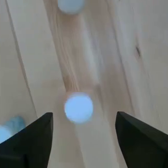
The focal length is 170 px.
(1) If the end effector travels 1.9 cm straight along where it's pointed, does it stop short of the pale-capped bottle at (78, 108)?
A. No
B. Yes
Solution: B.
